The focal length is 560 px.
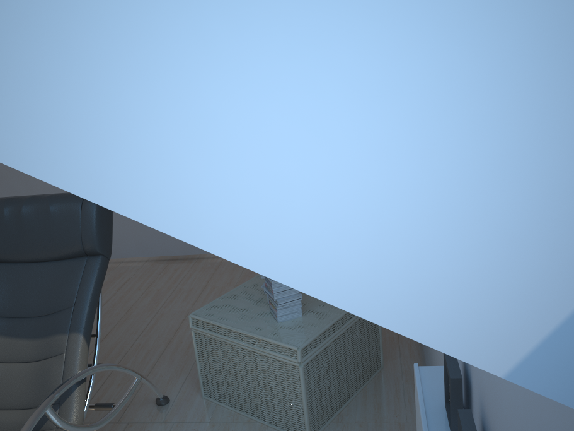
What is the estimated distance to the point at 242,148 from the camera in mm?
387

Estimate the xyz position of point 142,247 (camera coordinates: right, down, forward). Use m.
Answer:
(-1.34, 0.30, 5.24)

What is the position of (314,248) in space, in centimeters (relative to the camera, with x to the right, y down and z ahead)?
(2, 2, 40)

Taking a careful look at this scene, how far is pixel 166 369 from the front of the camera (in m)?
3.43

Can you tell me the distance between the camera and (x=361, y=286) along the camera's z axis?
406 mm

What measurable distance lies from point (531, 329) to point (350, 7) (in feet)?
0.84

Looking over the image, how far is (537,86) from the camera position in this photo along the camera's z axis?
1.14 feet

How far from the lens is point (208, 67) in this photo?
0.37 m

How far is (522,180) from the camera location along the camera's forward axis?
37 cm

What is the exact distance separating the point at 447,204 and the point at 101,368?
2344 millimetres

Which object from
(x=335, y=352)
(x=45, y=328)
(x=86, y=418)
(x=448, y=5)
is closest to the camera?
(x=448, y=5)

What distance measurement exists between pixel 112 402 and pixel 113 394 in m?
0.08

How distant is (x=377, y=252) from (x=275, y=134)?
110 mm

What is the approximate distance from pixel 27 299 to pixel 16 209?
418 millimetres

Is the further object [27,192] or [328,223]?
[27,192]

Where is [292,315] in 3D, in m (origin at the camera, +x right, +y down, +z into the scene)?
(0.03, 0.50, 2.79)

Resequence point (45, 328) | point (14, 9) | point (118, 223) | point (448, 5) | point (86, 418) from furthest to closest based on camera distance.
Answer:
point (118, 223), point (86, 418), point (45, 328), point (14, 9), point (448, 5)

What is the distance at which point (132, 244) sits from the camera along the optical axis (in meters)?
5.24

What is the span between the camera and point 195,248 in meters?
5.17

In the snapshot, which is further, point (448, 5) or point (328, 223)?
point (328, 223)

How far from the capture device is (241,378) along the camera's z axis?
284cm

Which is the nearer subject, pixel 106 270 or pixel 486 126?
pixel 486 126

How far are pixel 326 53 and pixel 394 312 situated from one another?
0.62 ft
